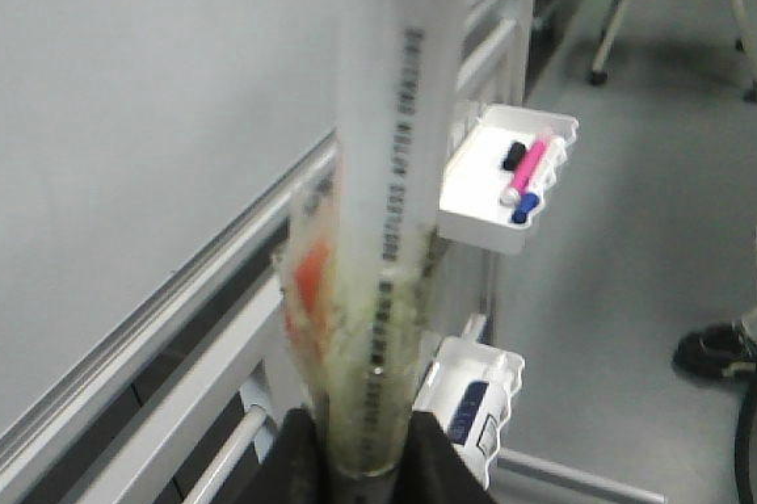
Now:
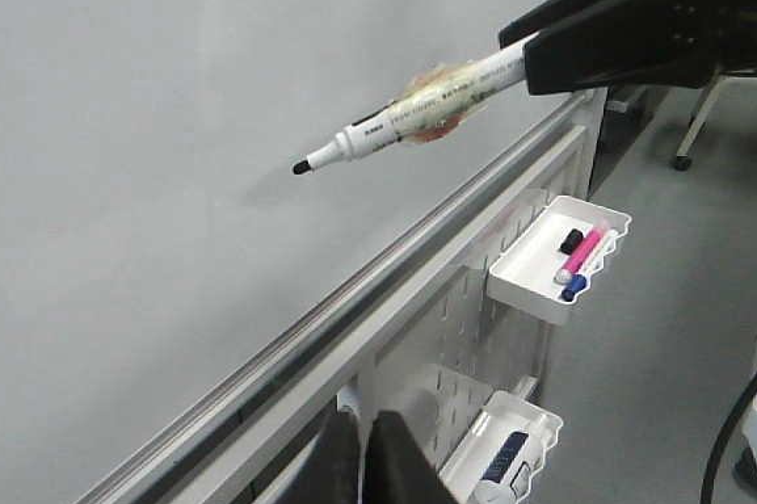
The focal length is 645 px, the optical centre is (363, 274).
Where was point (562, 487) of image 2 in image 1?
[523, 423]
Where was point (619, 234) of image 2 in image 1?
[568, 141]
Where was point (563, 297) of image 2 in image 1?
[514, 220]
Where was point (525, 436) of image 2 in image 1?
[485, 385]
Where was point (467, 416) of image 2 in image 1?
[418, 372]
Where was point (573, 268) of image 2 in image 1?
[521, 186]
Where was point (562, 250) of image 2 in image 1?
[504, 167]
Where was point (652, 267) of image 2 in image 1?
[583, 186]
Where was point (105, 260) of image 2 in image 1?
out of view
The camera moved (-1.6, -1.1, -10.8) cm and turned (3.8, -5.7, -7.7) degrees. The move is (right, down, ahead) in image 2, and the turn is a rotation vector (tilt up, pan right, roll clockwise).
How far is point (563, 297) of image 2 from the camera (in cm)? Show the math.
Match in image 1: (514, 220)
Lens distortion: small
With the camera's turn undone = (514, 220) rotated by (-3.8, 5.7, 7.7) degrees = (586, 287)
Shift in x = 586 - 563 = 23 px
Pixels from centre = 586 - 363 = 223 px
Depth = (focal length · move right - pixels from centre · move ahead) / shift = (645 · (-1.6) - 223 · (-10.8)) / 23 = (-1032 - (-2408.4)) / 23 = 1376.4 / 23 = 59.8 cm
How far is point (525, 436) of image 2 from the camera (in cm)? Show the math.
Match in image 1: (485, 385)
Lens distortion: small
With the camera's turn undone = (485, 385) rotated by (-3.8, 5.7, 7.7) degrees = (535, 453)
Shift in y = 453 - 436 = 17 px
Pixels from centre = 453 - 274 = 179 px
Depth = (focal length · move down - pixels from centre · move ahead) / shift = (645 · (-1.1) - 179 · (-10.8)) / 17 = (-709.5 - (-1933.2)) / 17 = 1223.7 / 17 = 72.0 cm
